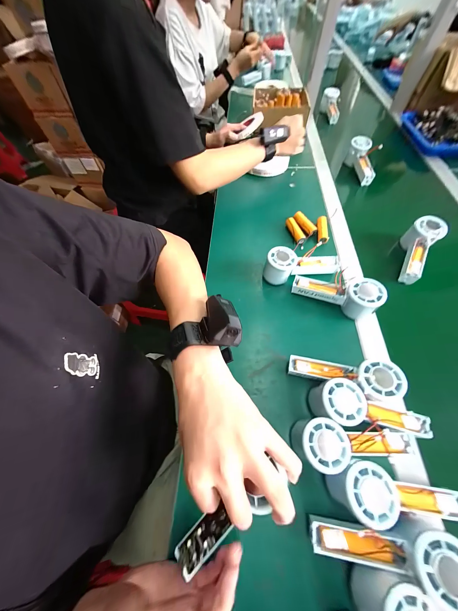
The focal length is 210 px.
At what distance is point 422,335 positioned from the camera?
85.2 centimetres

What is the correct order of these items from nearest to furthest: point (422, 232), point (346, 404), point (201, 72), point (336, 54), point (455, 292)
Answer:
point (346, 404) < point (422, 232) < point (455, 292) < point (201, 72) < point (336, 54)

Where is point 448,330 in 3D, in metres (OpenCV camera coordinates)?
(0.845, 0.096, 0.801)

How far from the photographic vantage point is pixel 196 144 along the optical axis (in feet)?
1.382

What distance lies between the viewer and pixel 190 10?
0.833m

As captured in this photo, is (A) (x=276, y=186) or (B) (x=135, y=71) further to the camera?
(A) (x=276, y=186)

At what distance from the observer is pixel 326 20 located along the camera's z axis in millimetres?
709

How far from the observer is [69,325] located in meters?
0.204

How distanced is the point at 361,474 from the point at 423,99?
120.6 centimetres

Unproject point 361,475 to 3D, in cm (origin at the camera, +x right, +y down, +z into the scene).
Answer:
(15.3, 19.5, 24.0)

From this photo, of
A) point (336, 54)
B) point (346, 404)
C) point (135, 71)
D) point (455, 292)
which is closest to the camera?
point (346, 404)

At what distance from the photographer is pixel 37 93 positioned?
100.2 cm

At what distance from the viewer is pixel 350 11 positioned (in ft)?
4.675

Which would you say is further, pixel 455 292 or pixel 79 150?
pixel 79 150

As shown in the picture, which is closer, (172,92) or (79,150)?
(172,92)

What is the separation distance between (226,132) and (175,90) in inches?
13.38

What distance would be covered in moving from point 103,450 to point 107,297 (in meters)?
0.182

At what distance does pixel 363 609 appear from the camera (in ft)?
0.743

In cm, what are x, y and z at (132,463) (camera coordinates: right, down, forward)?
(-14.8, 24.4, 32.3)

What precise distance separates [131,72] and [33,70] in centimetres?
110.2

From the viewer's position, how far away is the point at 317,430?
26.5 cm

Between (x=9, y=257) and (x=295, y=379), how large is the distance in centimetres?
37.5

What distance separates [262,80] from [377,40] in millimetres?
770
